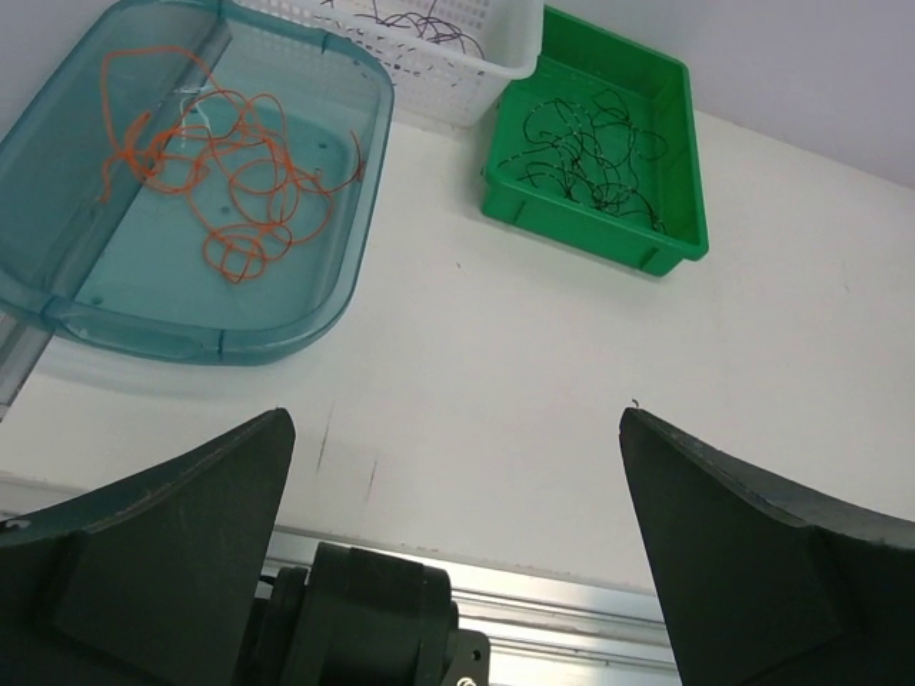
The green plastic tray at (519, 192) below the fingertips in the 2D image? No.
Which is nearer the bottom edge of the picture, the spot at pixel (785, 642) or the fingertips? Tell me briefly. The spot at pixel (785, 642) is nearer the bottom of the picture than the fingertips.
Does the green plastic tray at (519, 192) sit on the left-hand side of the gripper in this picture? no
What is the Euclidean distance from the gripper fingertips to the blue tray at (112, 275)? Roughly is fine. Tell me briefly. The distance from the fingertips to the blue tray at (112, 275) is 41 cm.
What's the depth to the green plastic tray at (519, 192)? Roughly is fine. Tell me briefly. The green plastic tray at (519, 192) has a depth from the camera of 54 cm.
